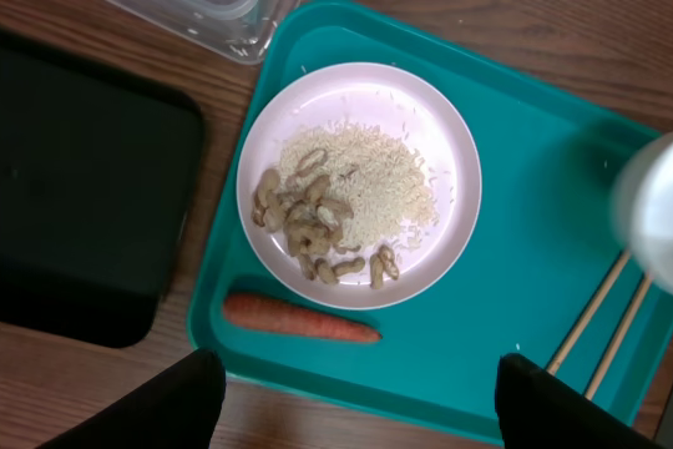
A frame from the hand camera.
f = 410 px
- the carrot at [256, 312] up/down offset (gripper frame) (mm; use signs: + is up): -121
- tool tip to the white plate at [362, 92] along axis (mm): 250
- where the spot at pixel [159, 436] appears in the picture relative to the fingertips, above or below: below
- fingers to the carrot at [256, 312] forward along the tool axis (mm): 175
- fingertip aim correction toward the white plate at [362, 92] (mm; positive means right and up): (1, 27)
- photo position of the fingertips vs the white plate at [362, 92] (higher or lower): lower
